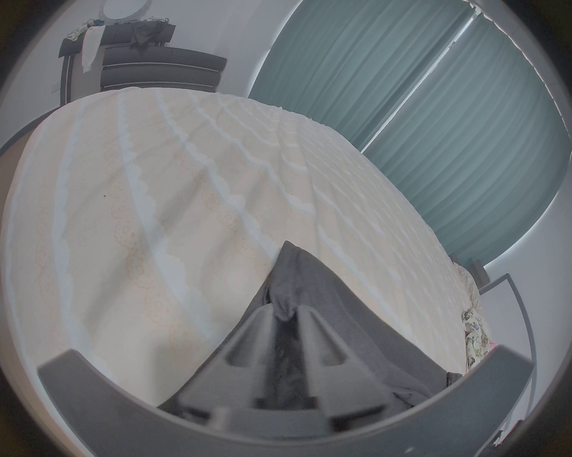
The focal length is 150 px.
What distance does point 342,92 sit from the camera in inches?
42.54

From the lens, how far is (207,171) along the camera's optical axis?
15.2cm

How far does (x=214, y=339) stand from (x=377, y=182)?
70.8 centimetres

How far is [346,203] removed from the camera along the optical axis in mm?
275

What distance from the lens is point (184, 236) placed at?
0.104 meters

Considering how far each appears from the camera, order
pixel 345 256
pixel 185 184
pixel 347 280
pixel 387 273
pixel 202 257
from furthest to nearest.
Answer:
1. pixel 387 273
2. pixel 345 256
3. pixel 347 280
4. pixel 185 184
5. pixel 202 257

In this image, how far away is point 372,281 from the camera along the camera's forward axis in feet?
0.590

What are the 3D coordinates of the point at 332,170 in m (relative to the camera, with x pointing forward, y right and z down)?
(0.348, 0.112, -0.138)

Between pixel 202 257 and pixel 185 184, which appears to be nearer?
pixel 202 257

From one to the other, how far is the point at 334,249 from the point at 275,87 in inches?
80.35

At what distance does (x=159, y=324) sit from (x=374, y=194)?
53.5 cm

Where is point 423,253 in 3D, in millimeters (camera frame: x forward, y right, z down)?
(391, 442, 81)

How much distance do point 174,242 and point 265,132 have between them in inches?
12.00

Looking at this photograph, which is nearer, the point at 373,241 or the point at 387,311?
the point at 387,311

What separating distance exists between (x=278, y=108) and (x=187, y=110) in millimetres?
422

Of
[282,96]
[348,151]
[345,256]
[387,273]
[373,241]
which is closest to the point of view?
[345,256]

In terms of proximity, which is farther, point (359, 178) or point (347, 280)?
point (359, 178)

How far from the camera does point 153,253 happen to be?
8.5cm

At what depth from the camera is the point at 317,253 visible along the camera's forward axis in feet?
0.511

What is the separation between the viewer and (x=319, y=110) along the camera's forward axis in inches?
50.67

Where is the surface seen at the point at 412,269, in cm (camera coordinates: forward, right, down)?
(27.3, 27.7, 8.9)

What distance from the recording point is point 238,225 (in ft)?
0.436

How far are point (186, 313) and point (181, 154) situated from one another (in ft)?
0.550
